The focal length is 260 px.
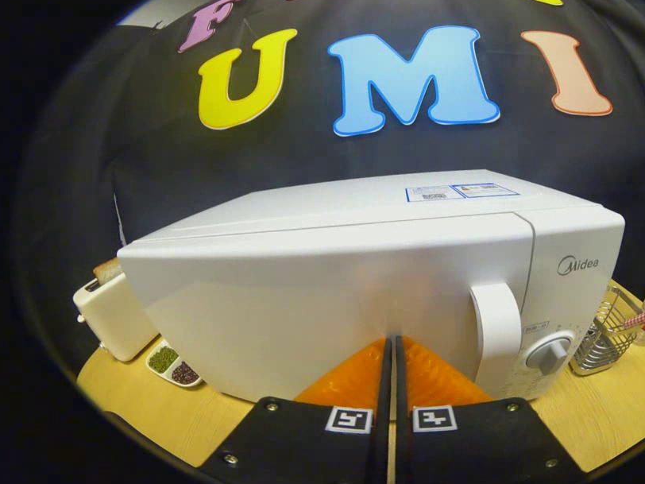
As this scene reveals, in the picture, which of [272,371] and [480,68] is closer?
[272,371]

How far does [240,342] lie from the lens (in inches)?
6.77

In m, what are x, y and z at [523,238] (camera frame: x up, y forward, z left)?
(0.001, 0.092, -0.090)

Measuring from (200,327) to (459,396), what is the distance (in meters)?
0.183

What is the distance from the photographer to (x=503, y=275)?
0.101m

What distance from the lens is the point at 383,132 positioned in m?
0.457

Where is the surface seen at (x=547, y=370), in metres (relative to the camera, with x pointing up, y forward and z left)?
(-0.106, 0.105, -0.142)

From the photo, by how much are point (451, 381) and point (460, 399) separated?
0.013m

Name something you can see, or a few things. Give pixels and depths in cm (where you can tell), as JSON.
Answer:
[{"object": "toaster", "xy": [113, 318]}, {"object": "knob", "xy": [548, 354], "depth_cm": 10.7}, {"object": "small dish", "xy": [174, 364]}, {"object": "handle", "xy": [498, 334], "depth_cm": 9.0}, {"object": "microwave", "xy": [375, 282], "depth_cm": 12.0}, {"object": "wire basket", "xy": [601, 342]}]

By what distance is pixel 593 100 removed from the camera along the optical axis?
0.719 ft

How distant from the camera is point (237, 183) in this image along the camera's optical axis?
23.65 inches

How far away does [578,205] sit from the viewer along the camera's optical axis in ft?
0.320

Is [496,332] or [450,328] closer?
[496,332]

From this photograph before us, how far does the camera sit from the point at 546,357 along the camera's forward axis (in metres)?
0.109

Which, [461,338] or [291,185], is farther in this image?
[291,185]

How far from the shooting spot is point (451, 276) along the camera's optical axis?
10.9cm

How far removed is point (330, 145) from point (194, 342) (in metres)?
0.467

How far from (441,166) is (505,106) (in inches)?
7.86
